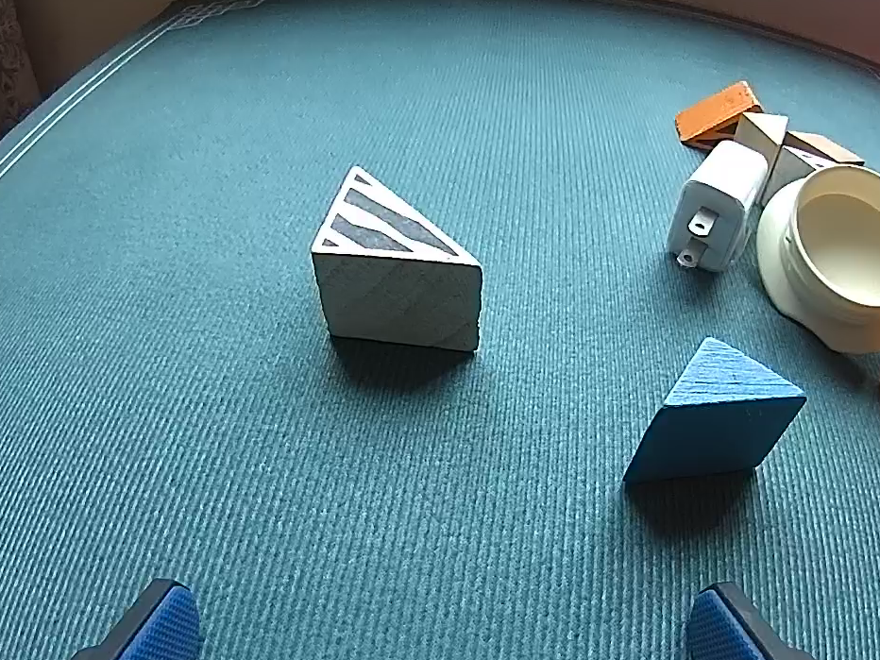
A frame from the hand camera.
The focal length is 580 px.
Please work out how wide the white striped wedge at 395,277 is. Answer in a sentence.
In reality, the white striped wedge at 395,277 is 3.9 cm wide.
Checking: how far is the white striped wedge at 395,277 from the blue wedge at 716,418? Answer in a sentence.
In the real scene, the white striped wedge at 395,277 and the blue wedge at 716,418 are separated by 7.7 cm, point to point.
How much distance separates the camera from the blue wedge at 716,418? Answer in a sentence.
From the viewpoint of this photo, the blue wedge at 716,418 is 10.7 cm away.
